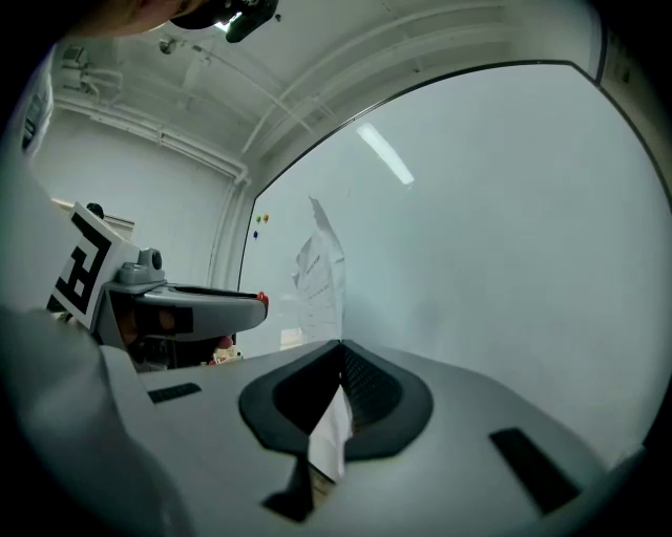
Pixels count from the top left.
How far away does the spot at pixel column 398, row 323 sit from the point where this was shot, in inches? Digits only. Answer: 7.5
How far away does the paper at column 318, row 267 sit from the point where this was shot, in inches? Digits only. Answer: 6.1
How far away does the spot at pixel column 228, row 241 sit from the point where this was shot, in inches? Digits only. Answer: 79.5
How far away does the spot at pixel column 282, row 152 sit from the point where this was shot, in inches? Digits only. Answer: 84.4
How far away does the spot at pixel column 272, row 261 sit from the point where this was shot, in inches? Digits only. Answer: 17.6
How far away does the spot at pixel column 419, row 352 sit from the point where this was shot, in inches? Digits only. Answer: 6.5
